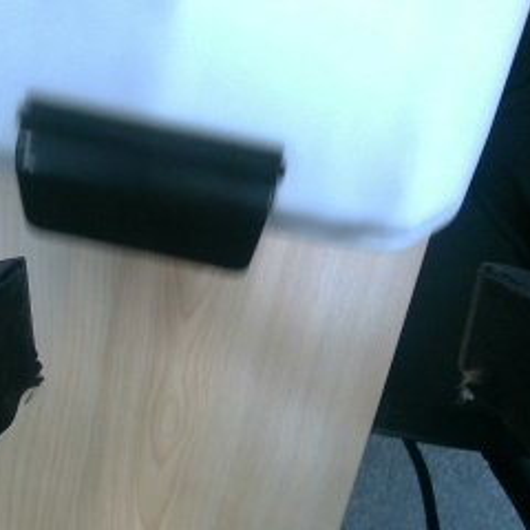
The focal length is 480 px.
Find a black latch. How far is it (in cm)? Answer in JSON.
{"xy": [144, 186], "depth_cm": 12.6}
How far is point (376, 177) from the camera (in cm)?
12.8
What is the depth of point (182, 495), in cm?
29.9
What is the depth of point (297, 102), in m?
0.125
